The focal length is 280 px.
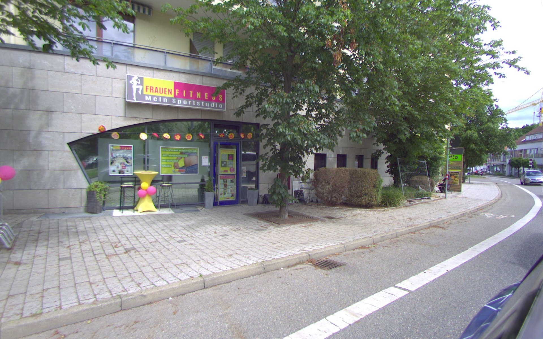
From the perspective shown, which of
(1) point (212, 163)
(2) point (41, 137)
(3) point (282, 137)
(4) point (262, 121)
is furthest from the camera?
(4) point (262, 121)

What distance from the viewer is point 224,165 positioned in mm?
9917

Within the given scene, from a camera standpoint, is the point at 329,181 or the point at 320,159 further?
the point at 320,159

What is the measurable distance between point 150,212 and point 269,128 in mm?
4103

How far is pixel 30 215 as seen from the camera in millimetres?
7180

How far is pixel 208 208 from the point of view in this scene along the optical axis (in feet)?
29.9

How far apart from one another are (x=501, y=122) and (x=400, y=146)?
23423mm

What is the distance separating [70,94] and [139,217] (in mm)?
3768

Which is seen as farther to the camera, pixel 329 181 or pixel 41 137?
pixel 329 181

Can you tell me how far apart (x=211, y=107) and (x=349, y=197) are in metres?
5.86

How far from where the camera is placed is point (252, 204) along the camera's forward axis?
997 centimetres

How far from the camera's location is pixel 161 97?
8.49 meters

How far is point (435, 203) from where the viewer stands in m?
12.0

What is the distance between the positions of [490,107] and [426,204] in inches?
924

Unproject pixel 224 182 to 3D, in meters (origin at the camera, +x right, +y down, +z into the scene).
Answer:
(-1.55, 0.54, 9.95)

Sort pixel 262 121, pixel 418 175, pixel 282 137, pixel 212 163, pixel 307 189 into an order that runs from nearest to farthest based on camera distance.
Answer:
1. pixel 282 137
2. pixel 212 163
3. pixel 262 121
4. pixel 307 189
5. pixel 418 175

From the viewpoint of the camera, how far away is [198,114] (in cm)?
920

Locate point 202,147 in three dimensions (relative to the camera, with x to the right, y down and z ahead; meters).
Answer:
(-2.22, -0.60, 9.49)

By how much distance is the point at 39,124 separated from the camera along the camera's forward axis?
744 centimetres

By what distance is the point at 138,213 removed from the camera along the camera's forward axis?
25.6 feet

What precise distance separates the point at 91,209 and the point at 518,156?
77.6m

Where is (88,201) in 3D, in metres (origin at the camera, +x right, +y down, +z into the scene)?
(-4.90, 0.93, 7.68)

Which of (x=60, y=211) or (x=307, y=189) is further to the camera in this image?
(x=307, y=189)
